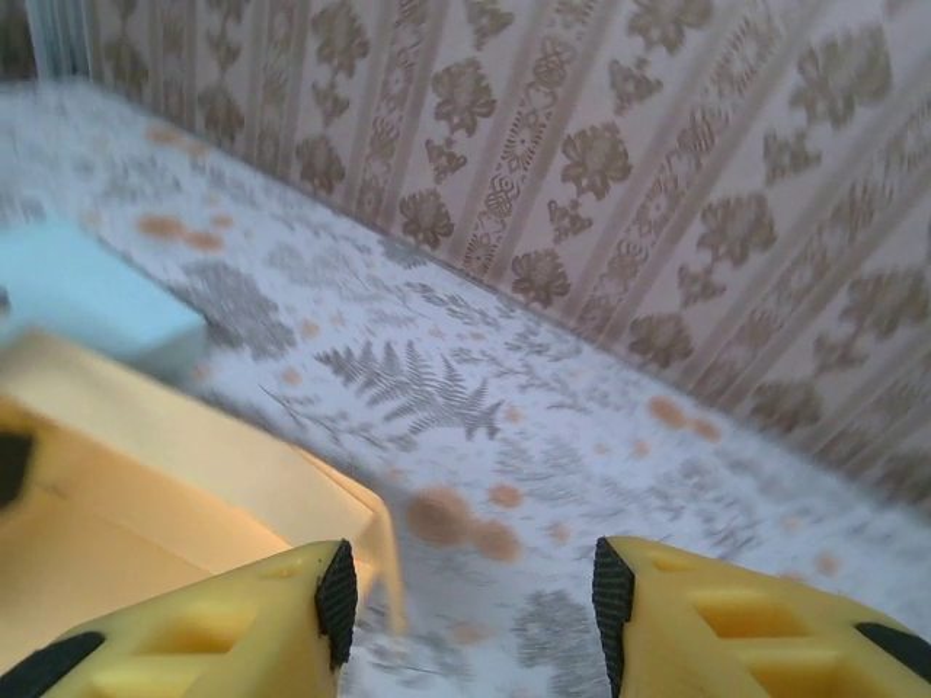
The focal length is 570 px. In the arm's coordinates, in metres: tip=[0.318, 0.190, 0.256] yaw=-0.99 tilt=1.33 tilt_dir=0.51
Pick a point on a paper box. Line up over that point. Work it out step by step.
Paper box: pixel (153, 493)
Where the gripper would land: below the picture
Offset right in the picture ≈ -0.119 m
Offset up in the picture ≈ 0.131 m
Picture right, in the arm's axes = (cos(yaw), sin(yaw)) = (cos(-0.99), sin(-0.99)) = (0.549, -0.836)
Picture up, in the arm's axes = (-sin(yaw), cos(yaw)) = (0.836, 0.549)
Move = offset right · picture right + offset up · picture up = -0.119 · (0.549, -0.836) + 0.131 · (0.836, 0.549) = (0.044, 0.171) m
Target = tip + move = (0.318, 0.190) + (0.044, 0.171) = (0.362, 0.361) m
Length of the move = √(0.044² + 0.171²) = 0.177 m
Lined up before moving (within 0.02 m)? 0.177 ≥ 0.02, so no
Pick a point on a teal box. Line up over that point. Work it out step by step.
Teal box: pixel (66, 287)
Where the gripper would land: below the picture
Offset right in the picture ≈ -0.227 m
Offset up in the picture ≈ 0.266 m
Picture right, in the arm's axes = (cos(yaw), sin(yaw)) = (cos(-0.99), sin(-0.99)) = (0.549, -0.836)
Picture up, in the arm's axes = (-sin(yaw), cos(yaw)) = (0.836, 0.549)
Move = offset right · picture right + offset up · picture up = -0.227 · (0.549, -0.836) + 0.266 · (0.836, 0.549) = (0.098, 0.336) m
Target = tip + move = (0.318, 0.190) + (0.098, 0.336) = (0.416, 0.526) m
Length of the move = √(0.098² + 0.336²) = 0.350 m
Lined up before moving (within 0.02 m)? 0.350 ≥ 0.02, so no
